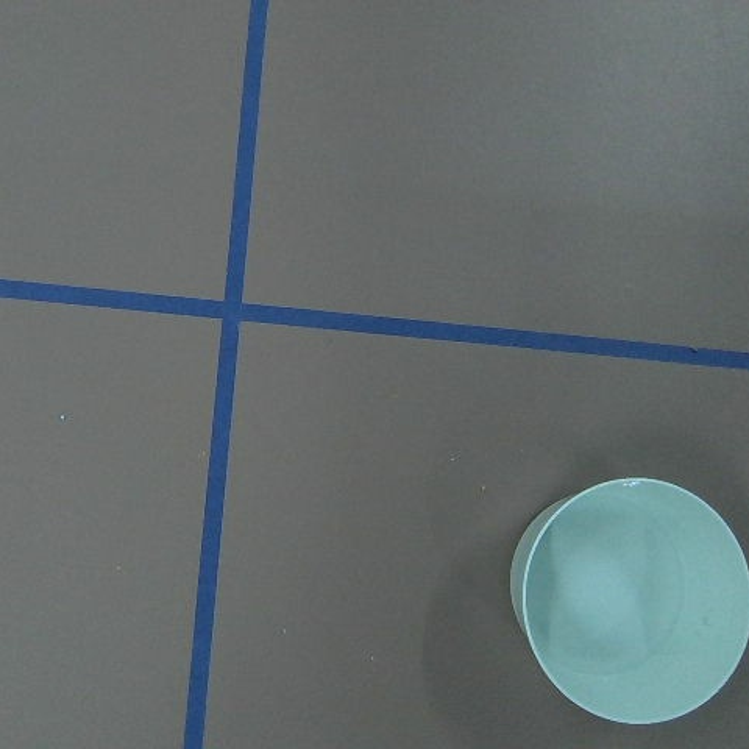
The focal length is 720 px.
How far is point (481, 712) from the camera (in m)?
0.401
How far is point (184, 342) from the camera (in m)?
0.403
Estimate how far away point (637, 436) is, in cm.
41.8
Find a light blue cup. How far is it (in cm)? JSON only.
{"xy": [632, 584], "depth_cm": 41.0}
